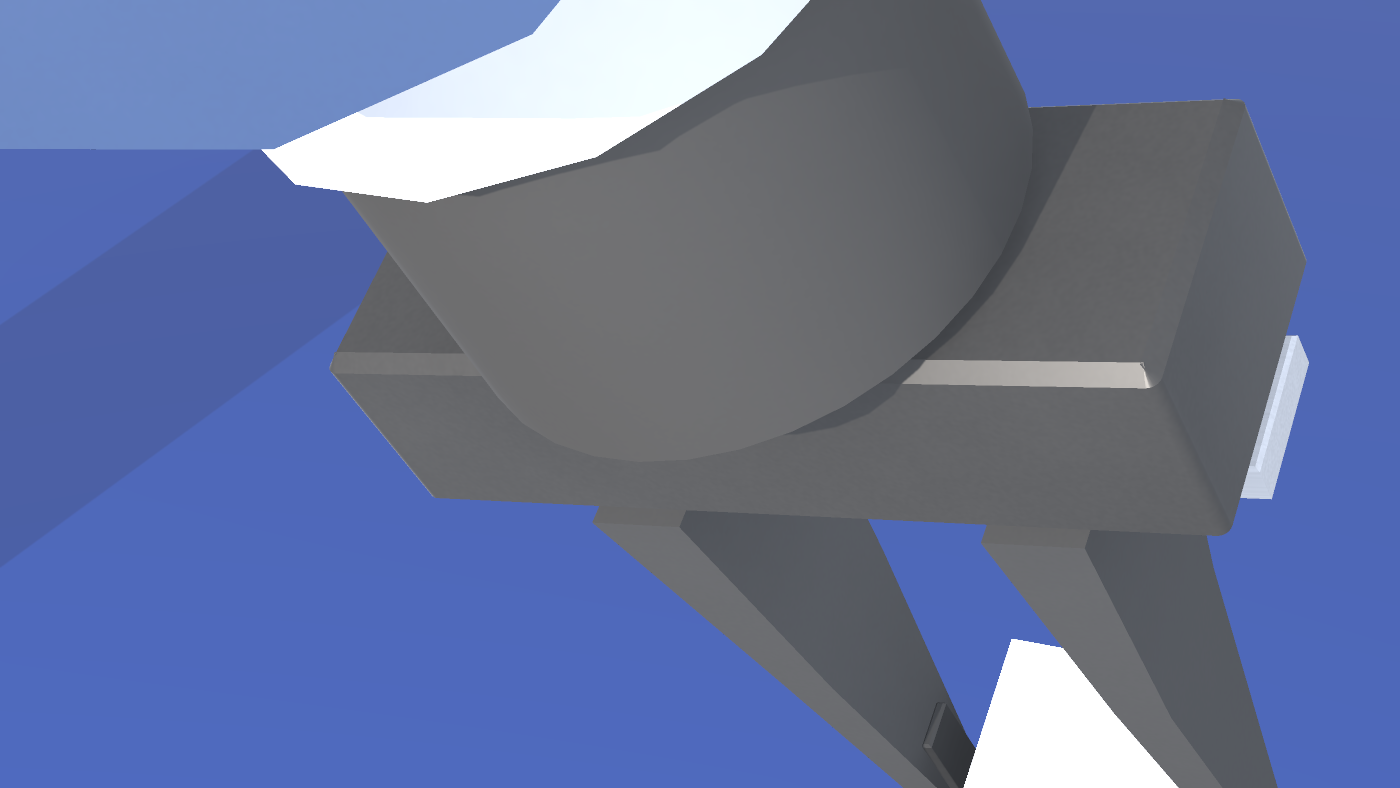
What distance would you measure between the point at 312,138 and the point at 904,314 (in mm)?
65

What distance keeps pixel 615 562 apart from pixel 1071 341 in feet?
1.940

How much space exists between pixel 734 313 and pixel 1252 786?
0.142 m

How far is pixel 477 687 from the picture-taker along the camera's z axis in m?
0.812

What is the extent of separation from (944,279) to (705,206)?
0.033 m

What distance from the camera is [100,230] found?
1.033 meters

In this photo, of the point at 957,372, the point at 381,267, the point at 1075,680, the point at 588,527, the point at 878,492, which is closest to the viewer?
the point at 957,372

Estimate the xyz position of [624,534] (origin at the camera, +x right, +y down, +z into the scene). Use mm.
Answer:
(-10, 18, 341)

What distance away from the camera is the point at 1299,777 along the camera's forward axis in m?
0.776

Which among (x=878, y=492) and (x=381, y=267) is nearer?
(x=878, y=492)

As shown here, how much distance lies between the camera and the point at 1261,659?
32.23 inches

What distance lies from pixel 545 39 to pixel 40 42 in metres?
0.049

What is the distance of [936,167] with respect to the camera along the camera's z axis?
272mm

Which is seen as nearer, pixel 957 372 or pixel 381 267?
pixel 957 372

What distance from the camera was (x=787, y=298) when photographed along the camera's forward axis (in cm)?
26.8

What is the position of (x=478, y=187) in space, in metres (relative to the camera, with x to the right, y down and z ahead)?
(-0.021, -0.019, 0.249)

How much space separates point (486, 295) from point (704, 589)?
8.9 cm

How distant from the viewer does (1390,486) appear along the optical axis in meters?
0.890

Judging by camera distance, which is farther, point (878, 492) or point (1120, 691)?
point (1120, 691)

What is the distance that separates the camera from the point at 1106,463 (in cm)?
28.4

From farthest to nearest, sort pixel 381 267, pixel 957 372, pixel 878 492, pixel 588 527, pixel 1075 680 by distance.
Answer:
pixel 588 527 > pixel 1075 680 > pixel 381 267 > pixel 878 492 > pixel 957 372

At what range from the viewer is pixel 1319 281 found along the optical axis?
99.4 cm

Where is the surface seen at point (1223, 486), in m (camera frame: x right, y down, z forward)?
(0.056, 0.010, 0.286)
